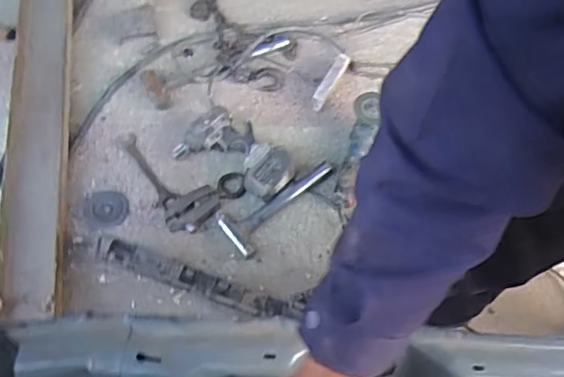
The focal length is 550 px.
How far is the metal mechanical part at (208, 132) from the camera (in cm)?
131.4
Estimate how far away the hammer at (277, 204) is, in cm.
124.5
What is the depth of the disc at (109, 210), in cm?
123.4
